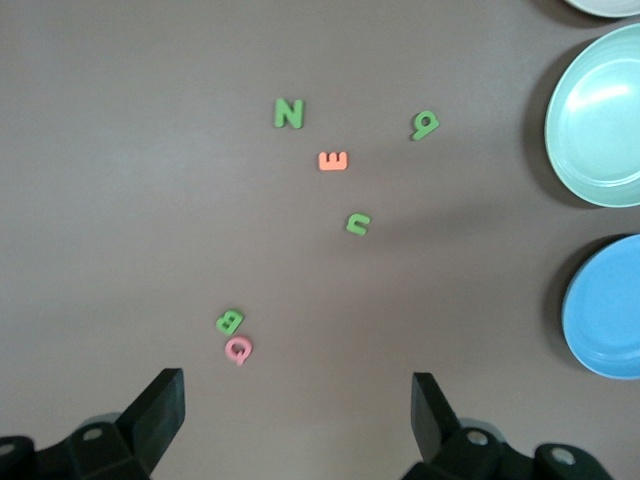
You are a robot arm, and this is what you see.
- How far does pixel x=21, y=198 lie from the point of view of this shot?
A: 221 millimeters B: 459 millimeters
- B
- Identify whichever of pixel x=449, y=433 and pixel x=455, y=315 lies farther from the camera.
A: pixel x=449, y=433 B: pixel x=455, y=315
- B
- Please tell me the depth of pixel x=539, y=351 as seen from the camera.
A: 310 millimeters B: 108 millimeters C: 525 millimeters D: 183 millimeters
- C
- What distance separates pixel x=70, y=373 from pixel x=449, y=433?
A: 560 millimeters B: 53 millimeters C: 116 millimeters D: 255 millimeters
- A
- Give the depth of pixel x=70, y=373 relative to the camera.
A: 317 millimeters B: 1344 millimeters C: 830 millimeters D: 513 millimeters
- D
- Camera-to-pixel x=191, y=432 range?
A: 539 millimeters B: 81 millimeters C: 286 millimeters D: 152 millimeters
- A
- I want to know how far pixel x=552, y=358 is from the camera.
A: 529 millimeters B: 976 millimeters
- A
